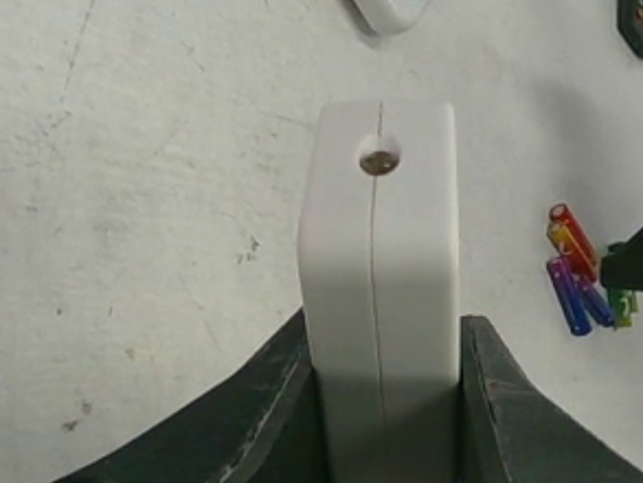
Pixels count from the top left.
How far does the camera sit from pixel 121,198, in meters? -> 0.247 m
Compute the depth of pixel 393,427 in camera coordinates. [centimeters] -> 11.9 cm
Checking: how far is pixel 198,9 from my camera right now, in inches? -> 11.2 in
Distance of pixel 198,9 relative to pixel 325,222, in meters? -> 0.200 m
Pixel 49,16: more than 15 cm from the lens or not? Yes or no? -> yes
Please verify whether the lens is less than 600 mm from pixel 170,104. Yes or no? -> yes
